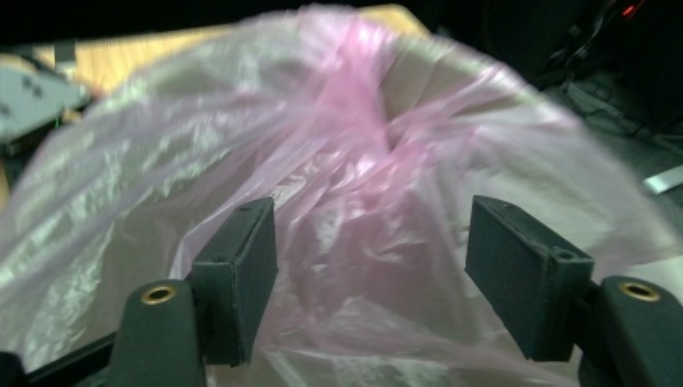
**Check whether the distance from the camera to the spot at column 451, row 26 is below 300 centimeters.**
yep

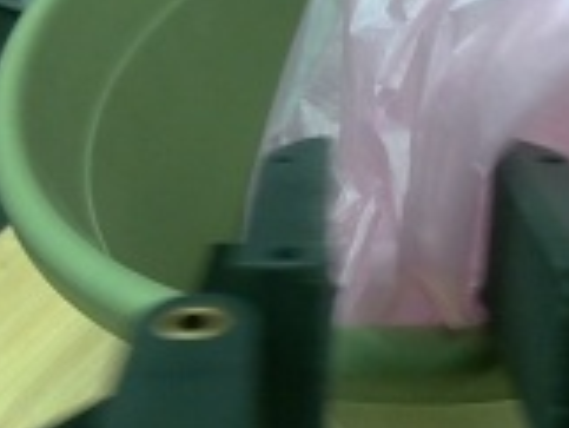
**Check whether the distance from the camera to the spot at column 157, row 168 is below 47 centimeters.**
yep

